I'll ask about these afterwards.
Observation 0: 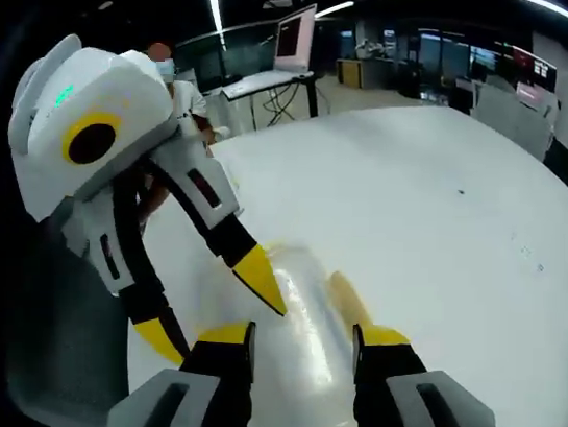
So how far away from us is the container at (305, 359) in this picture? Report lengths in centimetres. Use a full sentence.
The distance from the camera to the container at (305, 359) is 17.9 centimetres.
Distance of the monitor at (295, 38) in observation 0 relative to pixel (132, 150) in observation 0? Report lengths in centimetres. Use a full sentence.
The distance of pixel (132, 150) in observation 0 from the monitor at (295, 38) in observation 0 is about 76.2 centimetres.
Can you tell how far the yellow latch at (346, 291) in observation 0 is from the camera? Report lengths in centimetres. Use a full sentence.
The camera depth at the yellow latch at (346, 291) in observation 0 is 22.6 centimetres.
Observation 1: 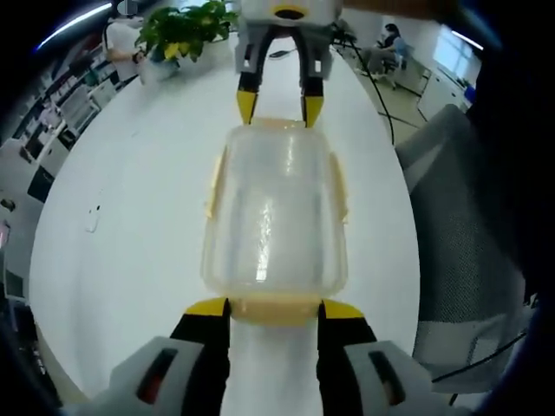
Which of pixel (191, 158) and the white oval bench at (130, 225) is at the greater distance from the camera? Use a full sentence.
Comparing pixel (191, 158) with the white oval bench at (130, 225), the object at greater depth is pixel (191, 158).
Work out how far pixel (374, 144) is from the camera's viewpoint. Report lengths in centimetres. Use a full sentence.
The distance from the camera to pixel (374, 144) is 29.7 centimetres.
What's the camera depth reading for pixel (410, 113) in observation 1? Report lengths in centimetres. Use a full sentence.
From where the picture was taken, pixel (410, 113) in observation 1 is about 182.0 centimetres away.
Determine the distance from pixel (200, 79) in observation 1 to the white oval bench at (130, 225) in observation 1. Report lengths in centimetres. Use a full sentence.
Taking depth into account, pixel (200, 79) in observation 1 and the white oval bench at (130, 225) in observation 1 are 50.4 centimetres apart.
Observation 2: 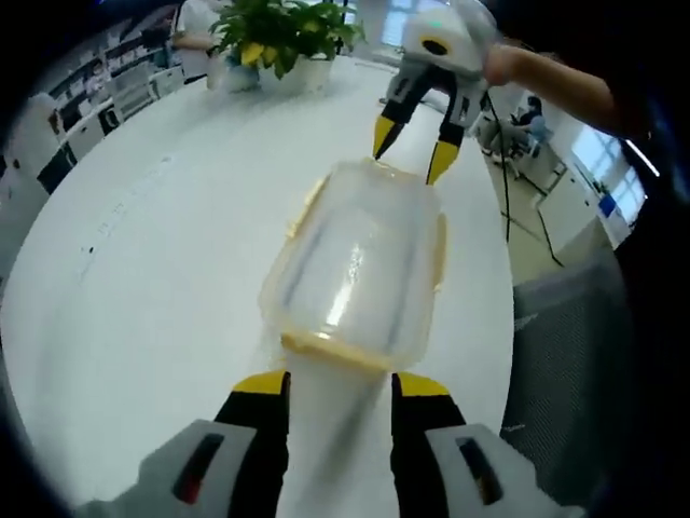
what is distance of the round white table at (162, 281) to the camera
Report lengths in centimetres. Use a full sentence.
From where the picture was taken, the round white table at (162, 281) is about 18.8 centimetres away.
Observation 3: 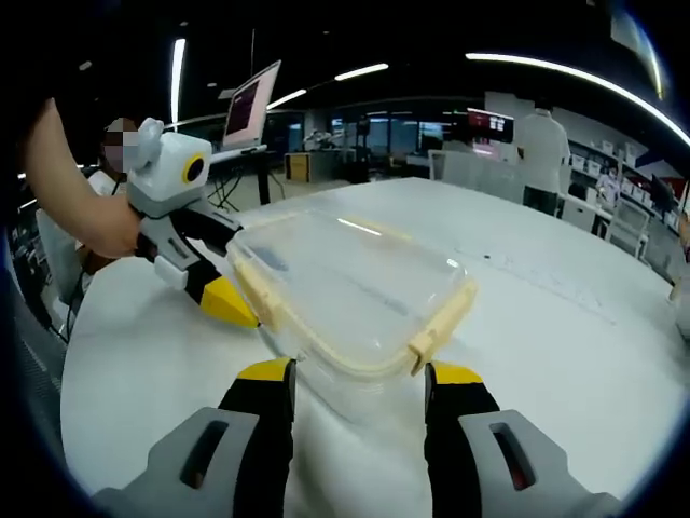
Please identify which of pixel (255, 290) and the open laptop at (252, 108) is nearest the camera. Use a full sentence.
Looking at pixel (255, 290) and the open laptop at (252, 108), the camera sits closer to pixel (255, 290).
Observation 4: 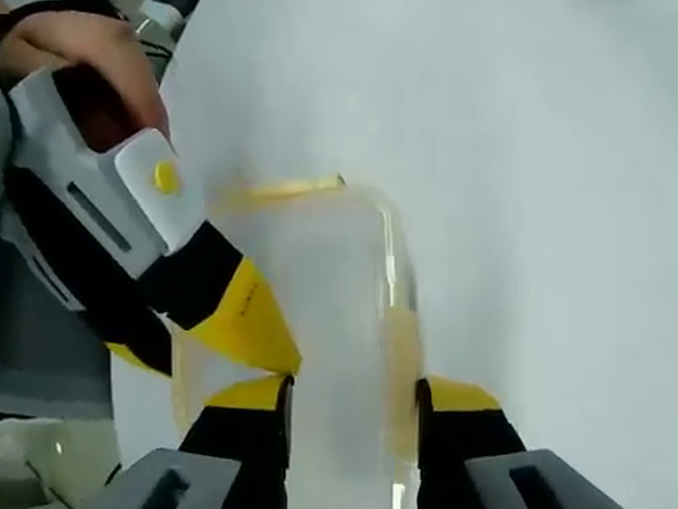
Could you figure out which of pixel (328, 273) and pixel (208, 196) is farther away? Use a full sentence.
Comparing pixel (208, 196) and pixel (328, 273), the more distant object is pixel (208, 196).
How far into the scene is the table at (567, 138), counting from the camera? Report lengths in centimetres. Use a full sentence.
The distance between the lens and the table at (567, 138) is 18.6 centimetres.
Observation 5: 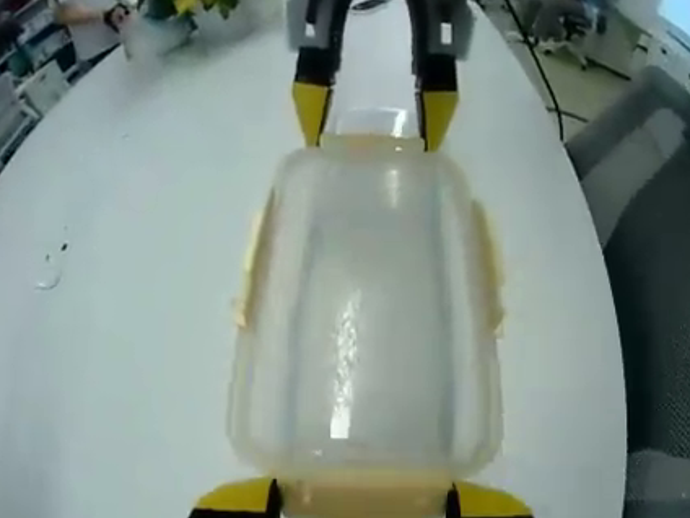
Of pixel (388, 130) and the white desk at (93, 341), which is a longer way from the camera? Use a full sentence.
Comparing how far pixel (388, 130) and the white desk at (93, 341) are from the camera, the farther is pixel (388, 130).
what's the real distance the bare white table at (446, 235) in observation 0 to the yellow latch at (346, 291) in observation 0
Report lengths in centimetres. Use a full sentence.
The distance separating the bare white table at (446, 235) in observation 0 and the yellow latch at (346, 291) in observation 0 is roughly 17.3 centimetres.
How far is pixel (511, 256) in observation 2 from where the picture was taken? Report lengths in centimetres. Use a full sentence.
The camera sees pixel (511, 256) in observation 2 at a depth of 154.8 centimetres.
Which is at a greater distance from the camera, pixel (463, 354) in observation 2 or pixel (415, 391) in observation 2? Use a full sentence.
Between pixel (463, 354) in observation 2 and pixel (415, 391) in observation 2, the one lying at greater depth is pixel (463, 354) in observation 2.
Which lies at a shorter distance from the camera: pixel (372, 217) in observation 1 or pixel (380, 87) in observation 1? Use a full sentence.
The nearer to the camera, of pixel (372, 217) in observation 1 and pixel (380, 87) in observation 1, is pixel (372, 217) in observation 1.
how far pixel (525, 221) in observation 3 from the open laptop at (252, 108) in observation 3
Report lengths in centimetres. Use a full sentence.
The vector from pixel (525, 221) in observation 3 to the open laptop at (252, 108) in observation 3 has a length of 81.7 centimetres.
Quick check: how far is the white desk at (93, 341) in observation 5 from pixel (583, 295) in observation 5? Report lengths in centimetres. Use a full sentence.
The distance from the white desk at (93, 341) in observation 5 to pixel (583, 295) in observation 5 is 44.1 centimetres.
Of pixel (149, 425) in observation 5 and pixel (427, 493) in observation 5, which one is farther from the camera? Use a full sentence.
Of pixel (427, 493) in observation 5 and pixel (149, 425) in observation 5, the one farther from the camera is pixel (149, 425) in observation 5.
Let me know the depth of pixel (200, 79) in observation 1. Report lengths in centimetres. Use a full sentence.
Pixel (200, 79) in observation 1 is at a depth of 43.8 centimetres.
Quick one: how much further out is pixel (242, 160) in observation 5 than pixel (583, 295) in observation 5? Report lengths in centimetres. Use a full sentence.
The camera's distance to pixel (242, 160) in observation 5 is greater than its distance to pixel (583, 295) in observation 5 by 11.1 centimetres.
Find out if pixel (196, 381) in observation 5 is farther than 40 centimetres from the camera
No
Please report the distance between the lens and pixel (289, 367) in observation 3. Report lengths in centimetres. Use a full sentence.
Relative to the camera, pixel (289, 367) in observation 3 sits at a depth of 9.5 centimetres.
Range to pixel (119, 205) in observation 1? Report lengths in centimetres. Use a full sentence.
Pixel (119, 205) in observation 1 has a depth from the camera of 24.9 centimetres.
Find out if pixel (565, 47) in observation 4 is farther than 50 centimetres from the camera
No
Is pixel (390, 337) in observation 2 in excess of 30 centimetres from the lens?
No
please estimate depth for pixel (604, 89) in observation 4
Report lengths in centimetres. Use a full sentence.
The camera's distance to pixel (604, 89) in observation 4 comes out to 18.2 centimetres.
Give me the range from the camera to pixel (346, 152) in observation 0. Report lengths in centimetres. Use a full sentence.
Pixel (346, 152) in observation 0 lies at roughly 45.8 centimetres from the camera.
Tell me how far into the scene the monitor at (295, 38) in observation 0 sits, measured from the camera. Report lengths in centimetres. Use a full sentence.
The monitor at (295, 38) in observation 0 has a depth from the camera of 58.4 centimetres.
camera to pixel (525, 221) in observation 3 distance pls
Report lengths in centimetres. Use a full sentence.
Along the camera's viewing axis, pixel (525, 221) in observation 3 is 49.3 centimetres out.
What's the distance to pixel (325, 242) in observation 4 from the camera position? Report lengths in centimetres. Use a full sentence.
Along the camera's viewing axis, pixel (325, 242) in observation 4 is 22.0 centimetres out.
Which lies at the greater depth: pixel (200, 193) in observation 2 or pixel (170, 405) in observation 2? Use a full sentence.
Measured from the camera, the farther of pixel (200, 193) in observation 2 and pixel (170, 405) in observation 2 is pixel (200, 193) in observation 2.
